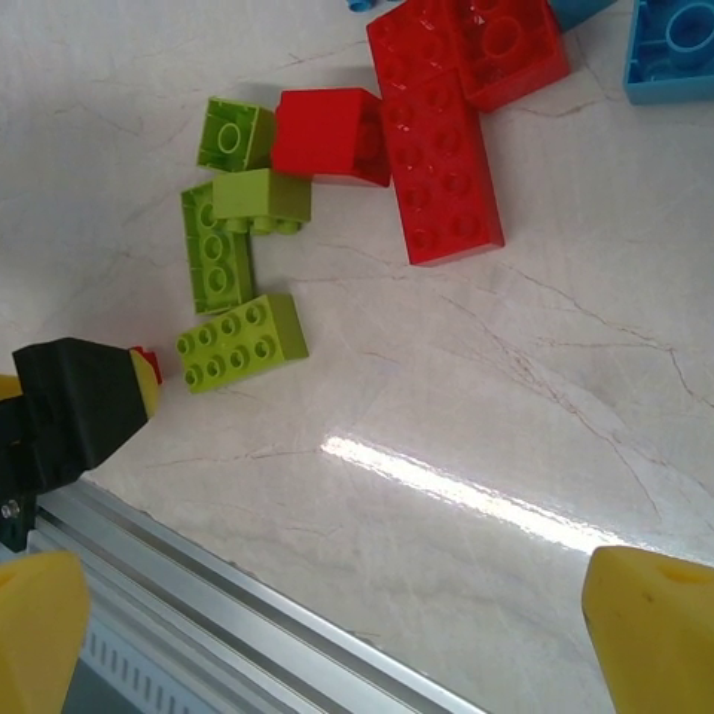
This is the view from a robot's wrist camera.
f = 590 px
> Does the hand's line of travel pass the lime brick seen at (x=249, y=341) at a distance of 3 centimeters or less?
nope
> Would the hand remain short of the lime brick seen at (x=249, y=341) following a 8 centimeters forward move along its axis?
yep
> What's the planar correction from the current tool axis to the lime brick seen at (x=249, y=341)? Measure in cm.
3.7 left and 4.0 down
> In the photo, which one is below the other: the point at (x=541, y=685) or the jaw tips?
the point at (x=541, y=685)
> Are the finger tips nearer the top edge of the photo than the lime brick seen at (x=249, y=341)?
nope
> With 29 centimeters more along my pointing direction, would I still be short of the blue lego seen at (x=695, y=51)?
nope
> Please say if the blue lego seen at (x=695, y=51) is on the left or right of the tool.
right
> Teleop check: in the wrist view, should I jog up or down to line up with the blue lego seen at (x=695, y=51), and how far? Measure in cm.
7.8 up
